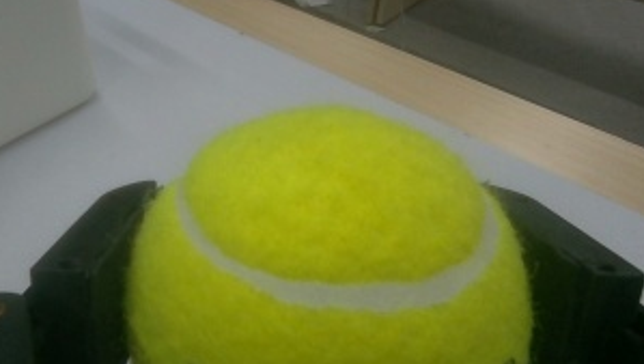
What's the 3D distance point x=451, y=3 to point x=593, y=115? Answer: about 75.3 cm
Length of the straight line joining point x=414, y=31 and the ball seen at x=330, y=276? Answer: about 187.8 cm
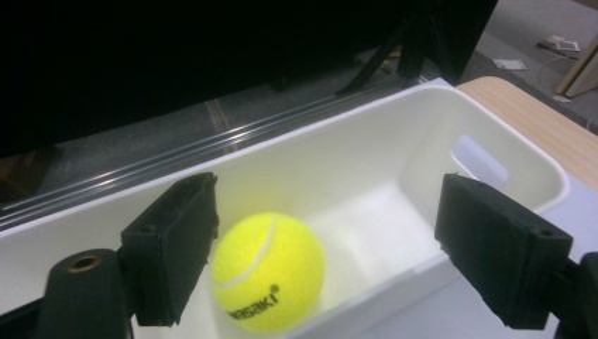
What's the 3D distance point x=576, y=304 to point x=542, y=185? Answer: about 11.8 cm
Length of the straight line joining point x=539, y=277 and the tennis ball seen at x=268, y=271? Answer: about 11.3 cm
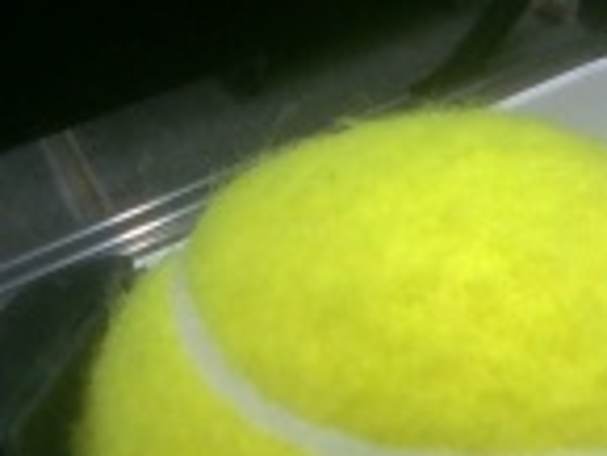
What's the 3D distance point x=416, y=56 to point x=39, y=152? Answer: about 62.8 cm
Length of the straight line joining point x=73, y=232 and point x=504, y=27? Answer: about 72.5 cm
